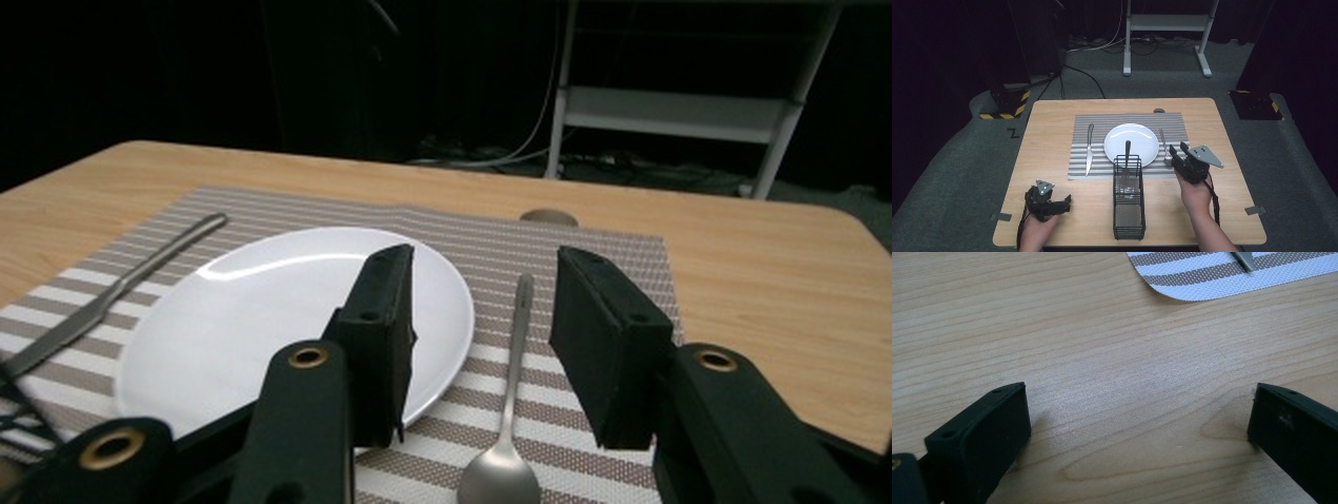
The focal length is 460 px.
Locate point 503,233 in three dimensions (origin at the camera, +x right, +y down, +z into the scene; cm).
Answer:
(4.8, -1.4, 37.6)

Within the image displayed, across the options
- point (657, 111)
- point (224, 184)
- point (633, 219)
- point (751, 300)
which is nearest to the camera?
point (751, 300)

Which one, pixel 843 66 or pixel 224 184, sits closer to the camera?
pixel 224 184

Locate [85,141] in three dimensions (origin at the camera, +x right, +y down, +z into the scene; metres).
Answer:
(-0.978, -0.299, 1.233)

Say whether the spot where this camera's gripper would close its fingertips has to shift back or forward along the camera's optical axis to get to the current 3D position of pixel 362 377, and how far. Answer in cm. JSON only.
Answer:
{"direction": "back", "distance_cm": 3.9}

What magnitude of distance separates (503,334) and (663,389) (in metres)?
0.214

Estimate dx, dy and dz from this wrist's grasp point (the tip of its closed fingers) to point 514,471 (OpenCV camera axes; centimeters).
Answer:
(2.3, 9.4, 9.5)

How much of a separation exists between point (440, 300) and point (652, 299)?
14.3 cm

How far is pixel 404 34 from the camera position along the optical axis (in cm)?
166.0

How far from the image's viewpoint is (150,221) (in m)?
0.412

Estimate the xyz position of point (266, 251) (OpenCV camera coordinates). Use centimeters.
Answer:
(-13.4, 0.0, 34.1)

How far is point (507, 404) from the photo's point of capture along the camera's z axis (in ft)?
0.773

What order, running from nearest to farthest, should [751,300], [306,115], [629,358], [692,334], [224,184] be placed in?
[629,358]
[692,334]
[751,300]
[224,184]
[306,115]

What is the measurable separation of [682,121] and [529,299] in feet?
5.080

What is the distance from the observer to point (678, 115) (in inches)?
61.58

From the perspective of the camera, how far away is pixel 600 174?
6.094 ft

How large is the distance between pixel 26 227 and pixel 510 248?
17.00 inches

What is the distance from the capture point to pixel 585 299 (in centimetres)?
8.5

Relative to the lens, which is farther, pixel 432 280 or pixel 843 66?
pixel 843 66

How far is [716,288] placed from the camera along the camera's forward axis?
1.027 ft

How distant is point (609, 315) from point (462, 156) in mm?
2043

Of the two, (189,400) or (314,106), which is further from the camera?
(314,106)

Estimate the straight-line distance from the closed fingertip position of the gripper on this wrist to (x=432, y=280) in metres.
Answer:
0.199

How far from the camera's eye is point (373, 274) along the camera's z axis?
0.088 m

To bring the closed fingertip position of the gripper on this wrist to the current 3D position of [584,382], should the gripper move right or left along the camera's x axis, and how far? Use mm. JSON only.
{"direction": "right", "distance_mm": 17}

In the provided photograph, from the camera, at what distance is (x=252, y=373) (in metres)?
0.259

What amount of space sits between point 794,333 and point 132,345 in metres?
0.391
